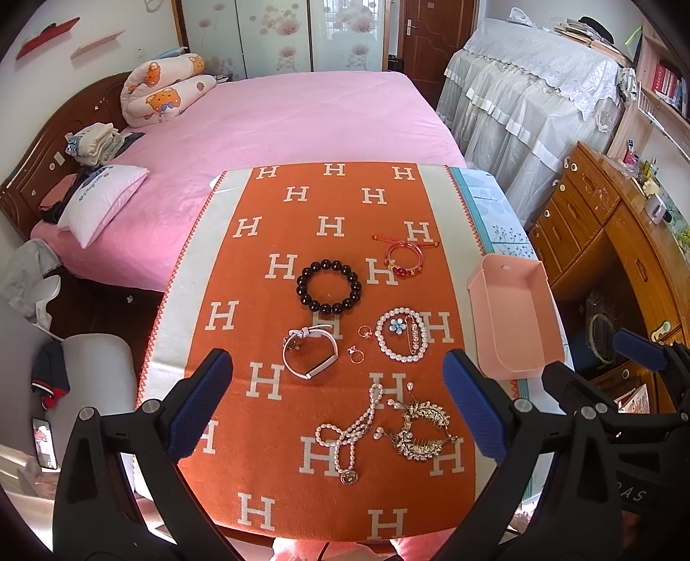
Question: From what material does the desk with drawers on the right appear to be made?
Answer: Brown varnished wood

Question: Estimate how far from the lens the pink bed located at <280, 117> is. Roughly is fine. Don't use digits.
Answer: one hundred twenty-four centimetres

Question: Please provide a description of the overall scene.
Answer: The scene is a bedroom viewed from above a table, with the dark jaws of a gripper visible in the foreground. Bracelets, rings and other beaded jewelry rest on an orange and cream cloth patterned with the letter H, beside an empty pink tray. Behind the table are a bed with pink bedding, a wardrobe with floral panels and a piece of furniture draped in white lace, while a wooden desk stands to the right.

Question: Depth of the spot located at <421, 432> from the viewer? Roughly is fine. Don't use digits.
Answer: twenty-eight centimetres

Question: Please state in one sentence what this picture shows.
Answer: The picture shows several pieces of jewelry and a pink tray laid out on a cloth-covered table in a bedroom.

